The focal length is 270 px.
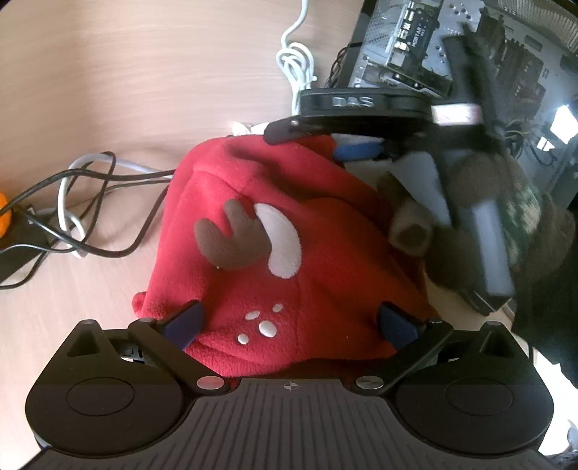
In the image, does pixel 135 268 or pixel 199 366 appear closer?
pixel 199 366

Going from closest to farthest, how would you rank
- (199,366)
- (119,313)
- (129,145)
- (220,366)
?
(199,366)
(220,366)
(119,313)
(129,145)

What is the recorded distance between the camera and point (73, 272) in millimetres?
190

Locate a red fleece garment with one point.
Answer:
(275, 253)

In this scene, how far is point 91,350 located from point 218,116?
1.066 feet

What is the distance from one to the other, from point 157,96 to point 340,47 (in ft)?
1.012

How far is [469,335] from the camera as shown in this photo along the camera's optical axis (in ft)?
0.248

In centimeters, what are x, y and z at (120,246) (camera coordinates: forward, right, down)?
(22.9, -16.9, 1.4)

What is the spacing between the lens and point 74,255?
0.201 m

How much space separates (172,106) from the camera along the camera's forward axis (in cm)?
26.9

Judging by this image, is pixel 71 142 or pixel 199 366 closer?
pixel 199 366

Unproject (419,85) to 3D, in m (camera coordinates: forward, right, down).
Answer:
(0.270, 0.162, -0.184)

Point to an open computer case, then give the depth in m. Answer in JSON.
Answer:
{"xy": [435, 53], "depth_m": 0.233}

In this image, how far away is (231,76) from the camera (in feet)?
0.972

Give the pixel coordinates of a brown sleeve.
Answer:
(506, 217)

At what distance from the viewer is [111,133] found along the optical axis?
0.232 m

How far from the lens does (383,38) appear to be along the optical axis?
10.38 inches

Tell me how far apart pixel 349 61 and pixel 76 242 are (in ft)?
1.239

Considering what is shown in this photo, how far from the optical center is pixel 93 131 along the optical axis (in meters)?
0.213

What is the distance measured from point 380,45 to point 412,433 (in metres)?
0.377
